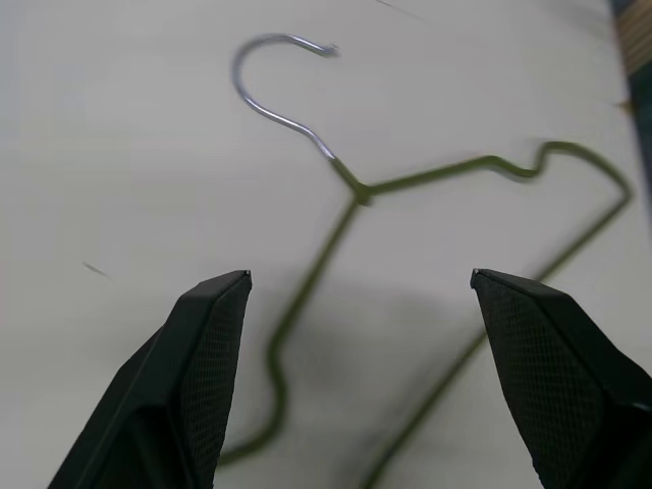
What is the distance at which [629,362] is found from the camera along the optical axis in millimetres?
61

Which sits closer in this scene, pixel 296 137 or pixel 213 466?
pixel 213 466

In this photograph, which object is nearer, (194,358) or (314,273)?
(194,358)

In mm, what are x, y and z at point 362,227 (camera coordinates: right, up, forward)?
(16, 7, 158)

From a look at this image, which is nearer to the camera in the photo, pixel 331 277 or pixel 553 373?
pixel 553 373

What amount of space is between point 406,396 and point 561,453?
72mm

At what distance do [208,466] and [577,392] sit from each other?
0.062 metres

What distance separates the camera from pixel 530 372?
0.077m

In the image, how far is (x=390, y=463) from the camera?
127 millimetres

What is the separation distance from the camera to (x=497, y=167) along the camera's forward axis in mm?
190

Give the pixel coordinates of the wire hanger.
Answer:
(346, 219)

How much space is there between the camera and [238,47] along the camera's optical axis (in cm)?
17.9

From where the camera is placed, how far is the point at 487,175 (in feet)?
0.610

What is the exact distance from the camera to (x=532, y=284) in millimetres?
84

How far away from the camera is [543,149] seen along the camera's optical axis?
202 millimetres

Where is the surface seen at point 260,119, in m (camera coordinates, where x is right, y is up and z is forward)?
(-0.026, 0.053, 0.168)

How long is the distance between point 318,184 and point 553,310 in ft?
0.347
